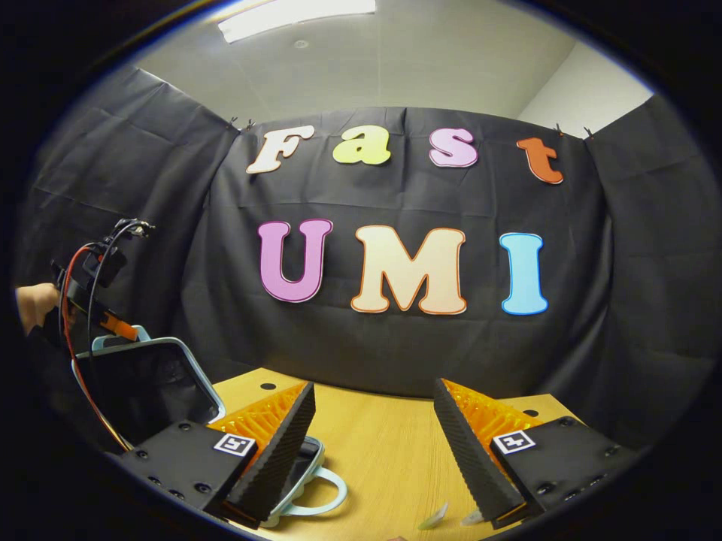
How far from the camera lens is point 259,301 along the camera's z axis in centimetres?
85.2

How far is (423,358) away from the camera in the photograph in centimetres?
72.1

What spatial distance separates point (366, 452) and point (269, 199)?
1025 mm

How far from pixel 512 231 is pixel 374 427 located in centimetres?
83.7

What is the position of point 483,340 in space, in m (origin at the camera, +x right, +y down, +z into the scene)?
(0.401, 0.258, 0.687)

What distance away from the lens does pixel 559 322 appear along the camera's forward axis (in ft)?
2.044

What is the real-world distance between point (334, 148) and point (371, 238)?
50.7cm

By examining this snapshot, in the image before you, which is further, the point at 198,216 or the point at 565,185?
the point at 198,216

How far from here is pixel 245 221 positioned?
3.001 feet

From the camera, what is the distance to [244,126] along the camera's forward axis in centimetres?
108.4

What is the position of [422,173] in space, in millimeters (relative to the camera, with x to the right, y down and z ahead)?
(225, -419, 821)

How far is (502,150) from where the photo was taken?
2.495 ft

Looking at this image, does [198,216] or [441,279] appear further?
[198,216]

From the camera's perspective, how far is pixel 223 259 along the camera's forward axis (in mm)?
913

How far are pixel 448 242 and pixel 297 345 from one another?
2.196 ft

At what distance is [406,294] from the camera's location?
2.507 feet

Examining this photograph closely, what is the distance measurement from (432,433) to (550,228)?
86.6 centimetres

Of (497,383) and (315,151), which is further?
(315,151)

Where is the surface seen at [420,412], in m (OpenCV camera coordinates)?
(0.173, 0.487, 0.592)

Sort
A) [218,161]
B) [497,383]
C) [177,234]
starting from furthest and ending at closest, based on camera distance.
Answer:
[218,161] > [177,234] > [497,383]

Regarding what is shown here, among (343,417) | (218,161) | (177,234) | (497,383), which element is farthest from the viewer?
(218,161)

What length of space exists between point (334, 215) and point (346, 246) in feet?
0.458

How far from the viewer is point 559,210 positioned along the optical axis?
2.196 feet
